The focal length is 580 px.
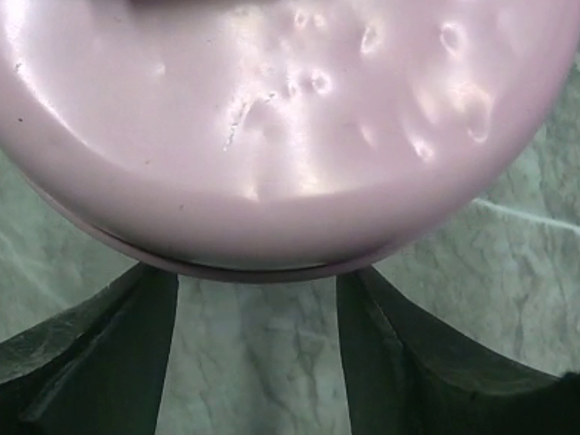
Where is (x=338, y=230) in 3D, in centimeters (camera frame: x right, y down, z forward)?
(0.6, 0.2, 7.8)

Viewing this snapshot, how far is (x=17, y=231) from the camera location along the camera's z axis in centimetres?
23.2

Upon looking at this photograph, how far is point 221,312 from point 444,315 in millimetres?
94

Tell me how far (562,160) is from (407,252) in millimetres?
84

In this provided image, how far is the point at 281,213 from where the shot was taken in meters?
0.076

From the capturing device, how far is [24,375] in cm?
7.2

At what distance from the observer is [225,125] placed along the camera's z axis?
0.075 meters

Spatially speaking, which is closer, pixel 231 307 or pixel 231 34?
pixel 231 34

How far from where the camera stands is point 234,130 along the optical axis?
0.247 ft

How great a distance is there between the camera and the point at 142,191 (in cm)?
7.4

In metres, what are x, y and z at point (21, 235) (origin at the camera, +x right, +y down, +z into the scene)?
(-0.108, 0.007, 0.232)

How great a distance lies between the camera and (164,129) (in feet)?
0.245

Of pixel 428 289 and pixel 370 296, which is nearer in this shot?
pixel 370 296

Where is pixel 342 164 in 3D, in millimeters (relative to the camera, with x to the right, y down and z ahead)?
(7, -7, 77)

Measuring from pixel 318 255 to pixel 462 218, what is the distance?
7.38 inches

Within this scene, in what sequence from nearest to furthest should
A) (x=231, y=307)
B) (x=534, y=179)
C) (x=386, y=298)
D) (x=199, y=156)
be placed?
(x=199, y=156)
(x=386, y=298)
(x=231, y=307)
(x=534, y=179)

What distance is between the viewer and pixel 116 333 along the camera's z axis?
3.75 inches

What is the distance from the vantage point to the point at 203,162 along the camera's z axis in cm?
7.5

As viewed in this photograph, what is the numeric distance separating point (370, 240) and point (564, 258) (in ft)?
0.686

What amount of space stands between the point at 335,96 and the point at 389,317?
0.040 metres

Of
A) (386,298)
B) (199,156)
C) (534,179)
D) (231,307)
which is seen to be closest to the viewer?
(199,156)

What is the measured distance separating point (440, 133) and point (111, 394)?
0.065 meters

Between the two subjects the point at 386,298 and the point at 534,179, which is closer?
the point at 386,298
